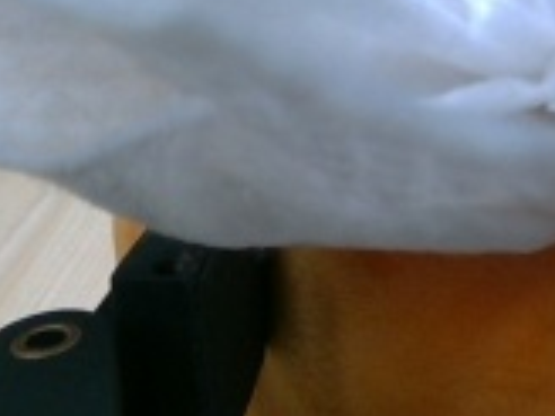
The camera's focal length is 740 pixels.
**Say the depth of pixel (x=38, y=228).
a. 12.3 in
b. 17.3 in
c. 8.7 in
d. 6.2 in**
c

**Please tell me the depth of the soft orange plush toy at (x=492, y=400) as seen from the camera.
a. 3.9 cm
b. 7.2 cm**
b

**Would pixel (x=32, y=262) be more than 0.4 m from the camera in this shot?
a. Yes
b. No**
b

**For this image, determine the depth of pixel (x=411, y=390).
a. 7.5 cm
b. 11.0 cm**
a

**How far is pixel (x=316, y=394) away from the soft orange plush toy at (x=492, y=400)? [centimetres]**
2.0 cm

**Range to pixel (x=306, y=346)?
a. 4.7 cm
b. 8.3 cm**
b

